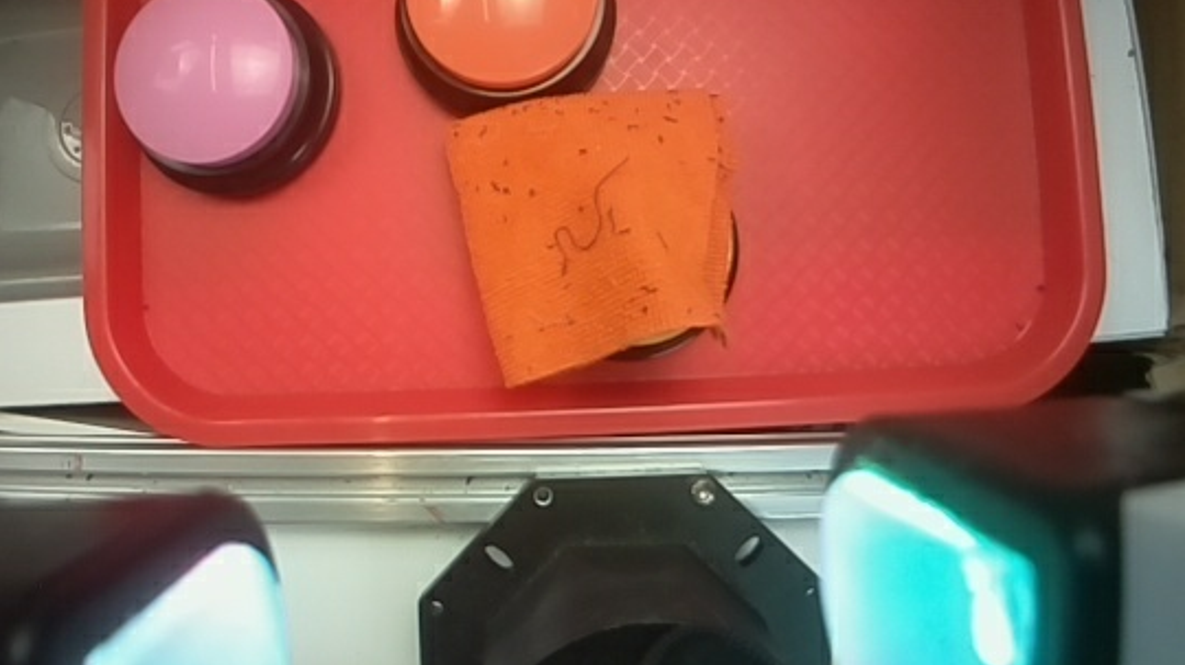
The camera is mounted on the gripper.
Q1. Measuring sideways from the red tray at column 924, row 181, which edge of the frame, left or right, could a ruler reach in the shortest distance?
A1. right

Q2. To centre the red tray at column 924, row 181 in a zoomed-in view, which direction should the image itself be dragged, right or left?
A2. left

